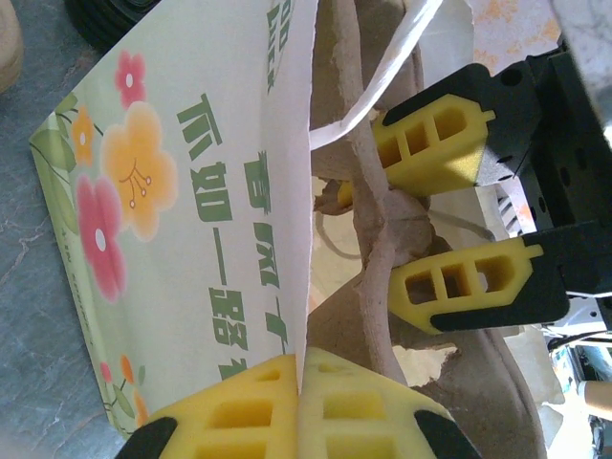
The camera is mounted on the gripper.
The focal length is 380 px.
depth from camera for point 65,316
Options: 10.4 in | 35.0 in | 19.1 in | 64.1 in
10.4 in
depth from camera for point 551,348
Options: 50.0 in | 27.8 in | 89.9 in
27.8 in
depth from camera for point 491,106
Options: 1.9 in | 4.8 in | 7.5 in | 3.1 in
4.8 in
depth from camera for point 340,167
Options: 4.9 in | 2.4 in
4.9 in
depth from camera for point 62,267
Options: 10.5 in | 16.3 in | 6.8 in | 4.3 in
10.5 in
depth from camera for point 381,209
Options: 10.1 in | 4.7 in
4.7 in
